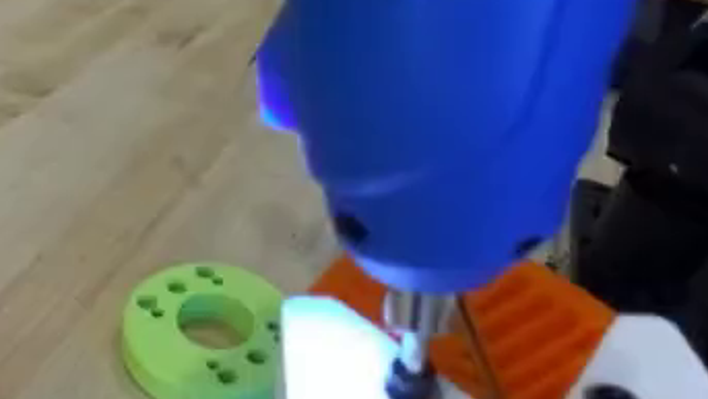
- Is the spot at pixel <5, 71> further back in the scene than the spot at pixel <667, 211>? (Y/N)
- Y
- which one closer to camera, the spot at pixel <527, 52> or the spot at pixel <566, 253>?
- the spot at pixel <527, 52>
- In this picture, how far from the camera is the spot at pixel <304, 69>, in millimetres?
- approx. 99 millimetres
